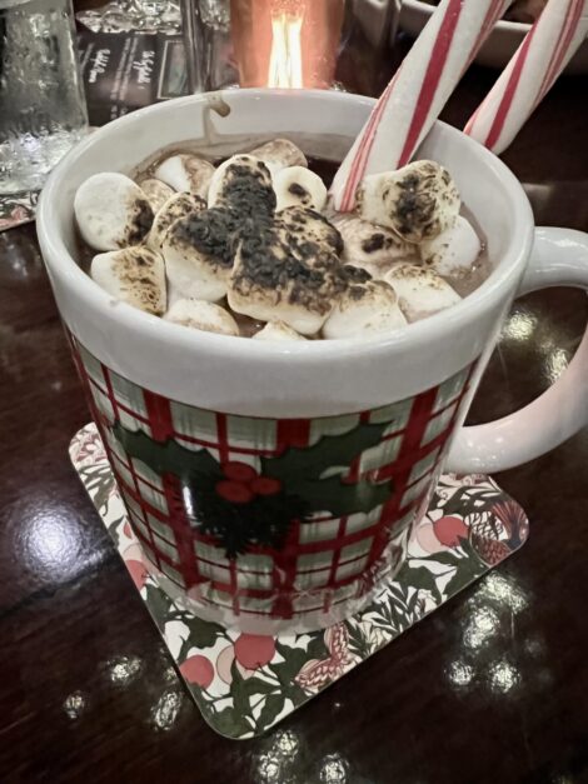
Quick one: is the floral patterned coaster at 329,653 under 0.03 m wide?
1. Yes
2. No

2

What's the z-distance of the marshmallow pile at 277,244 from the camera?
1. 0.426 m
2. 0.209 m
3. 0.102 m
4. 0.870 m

2

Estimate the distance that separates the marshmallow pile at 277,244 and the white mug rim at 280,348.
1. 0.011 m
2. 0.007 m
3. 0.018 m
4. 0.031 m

4

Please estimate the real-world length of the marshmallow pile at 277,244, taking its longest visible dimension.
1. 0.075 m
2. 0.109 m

1

